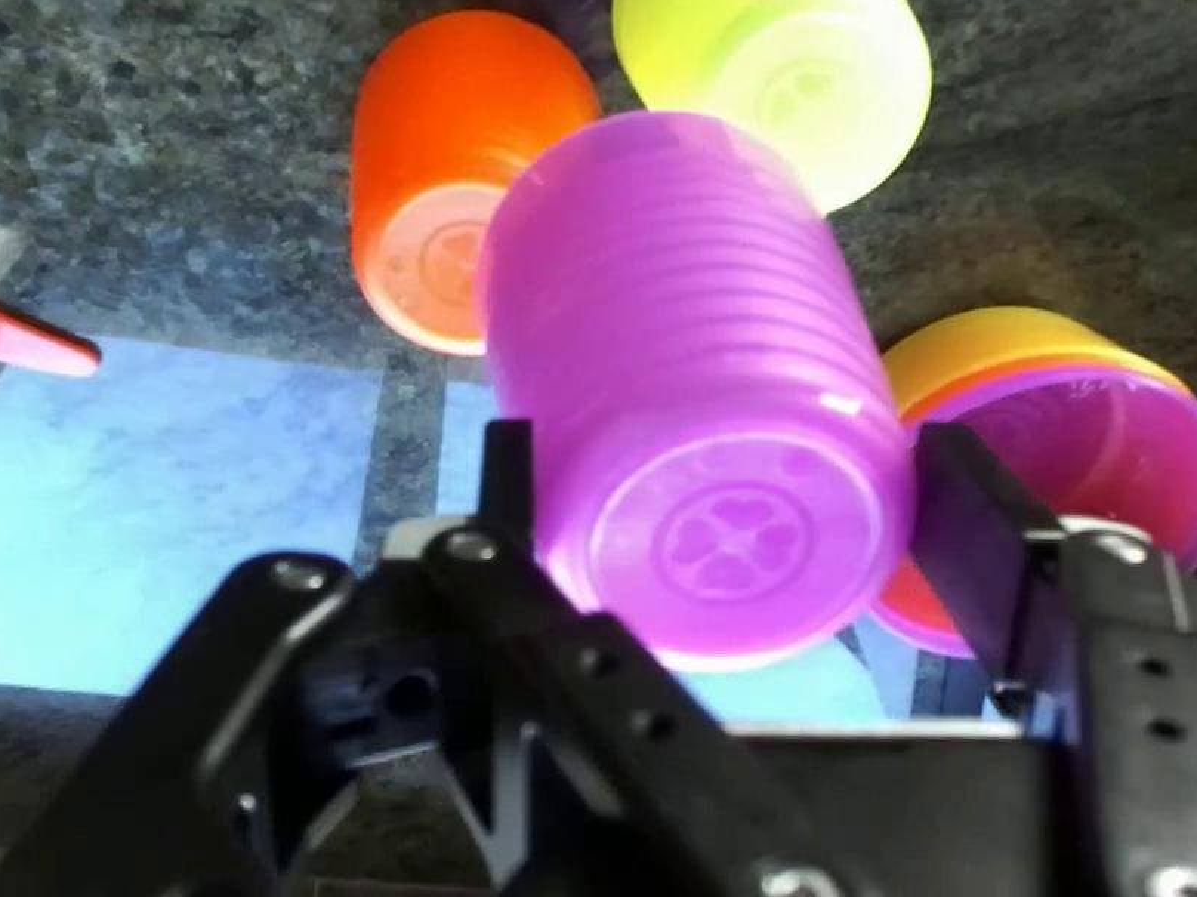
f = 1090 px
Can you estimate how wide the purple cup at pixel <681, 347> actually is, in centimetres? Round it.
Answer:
It measures about 5 centimetres.
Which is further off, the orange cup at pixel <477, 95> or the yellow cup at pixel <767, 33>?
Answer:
It's the orange cup.
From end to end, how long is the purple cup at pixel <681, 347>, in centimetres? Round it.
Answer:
around 10 centimetres
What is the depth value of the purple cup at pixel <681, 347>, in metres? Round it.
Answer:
Its depth is about 0.15 metres.
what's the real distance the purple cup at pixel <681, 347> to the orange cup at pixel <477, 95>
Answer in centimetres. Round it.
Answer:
Estimated: 14 centimetres.
